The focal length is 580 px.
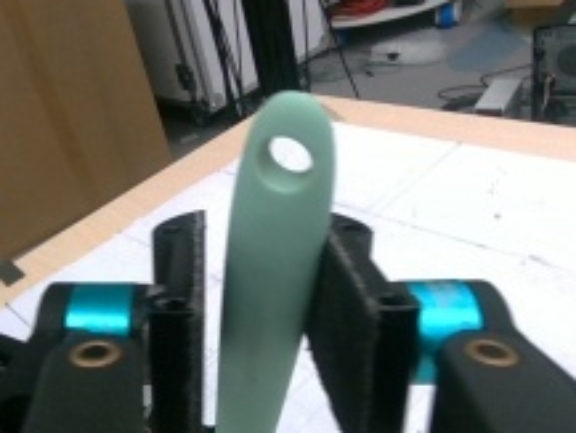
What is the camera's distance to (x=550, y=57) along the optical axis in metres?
1.638

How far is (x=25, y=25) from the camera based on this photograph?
5.355ft

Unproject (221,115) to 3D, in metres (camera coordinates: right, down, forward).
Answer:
(-0.271, -0.403, 2.309)

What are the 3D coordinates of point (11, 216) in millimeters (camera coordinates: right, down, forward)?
(-890, -2, 1750)

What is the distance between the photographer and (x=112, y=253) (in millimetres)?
505

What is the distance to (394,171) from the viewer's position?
536 mm

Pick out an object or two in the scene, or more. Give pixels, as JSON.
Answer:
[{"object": "mint-green utensil handle", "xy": [266, 320]}]

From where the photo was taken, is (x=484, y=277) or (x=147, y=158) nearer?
(x=484, y=277)

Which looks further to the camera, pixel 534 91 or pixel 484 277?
pixel 534 91

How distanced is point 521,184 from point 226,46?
1001mm

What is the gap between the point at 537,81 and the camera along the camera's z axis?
1.689 metres

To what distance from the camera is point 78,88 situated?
5.898 feet

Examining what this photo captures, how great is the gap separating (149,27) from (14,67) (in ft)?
2.300

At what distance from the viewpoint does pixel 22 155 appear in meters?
1.722

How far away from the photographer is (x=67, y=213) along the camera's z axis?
6.170 feet

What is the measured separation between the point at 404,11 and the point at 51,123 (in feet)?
5.742

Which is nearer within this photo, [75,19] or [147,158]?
[75,19]

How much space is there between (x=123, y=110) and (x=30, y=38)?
1.284ft
